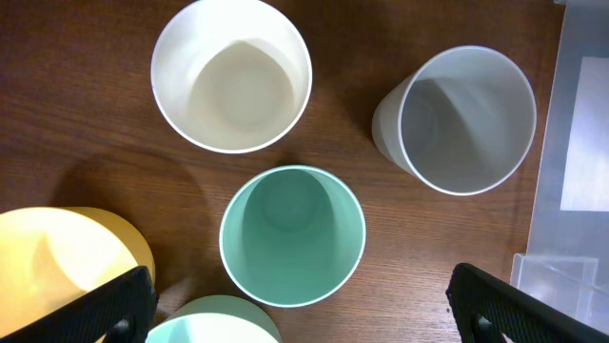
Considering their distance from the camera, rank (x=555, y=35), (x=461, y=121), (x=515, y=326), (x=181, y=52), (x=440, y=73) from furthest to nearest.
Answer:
(x=555, y=35) → (x=461, y=121) → (x=440, y=73) → (x=181, y=52) → (x=515, y=326)

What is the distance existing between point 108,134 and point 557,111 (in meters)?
0.355

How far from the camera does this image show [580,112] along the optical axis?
9.89 inches

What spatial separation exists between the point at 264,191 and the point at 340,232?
0.070 m

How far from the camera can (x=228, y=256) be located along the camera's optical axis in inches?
6.49

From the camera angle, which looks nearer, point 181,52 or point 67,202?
point 181,52

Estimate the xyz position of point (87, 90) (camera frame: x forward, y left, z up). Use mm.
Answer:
(226, 161, 60)

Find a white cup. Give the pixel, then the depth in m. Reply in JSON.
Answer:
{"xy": [231, 77], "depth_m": 0.228}

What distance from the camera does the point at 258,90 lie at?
9.08 inches

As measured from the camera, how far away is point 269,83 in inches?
9.08

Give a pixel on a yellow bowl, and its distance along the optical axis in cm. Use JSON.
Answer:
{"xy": [57, 267], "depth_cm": 23.7}

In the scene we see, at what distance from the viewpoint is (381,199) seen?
0.823 feet

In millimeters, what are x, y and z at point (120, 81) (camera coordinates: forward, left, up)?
(227, 137, 67)

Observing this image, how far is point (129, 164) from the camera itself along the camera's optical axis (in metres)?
0.234

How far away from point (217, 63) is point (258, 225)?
0.119 metres

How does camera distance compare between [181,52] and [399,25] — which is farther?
[399,25]

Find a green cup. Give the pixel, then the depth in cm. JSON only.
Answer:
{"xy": [292, 236], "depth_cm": 24.2}

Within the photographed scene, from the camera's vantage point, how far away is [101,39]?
0.730 ft

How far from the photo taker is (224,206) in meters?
0.243

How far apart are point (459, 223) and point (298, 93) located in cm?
17.8
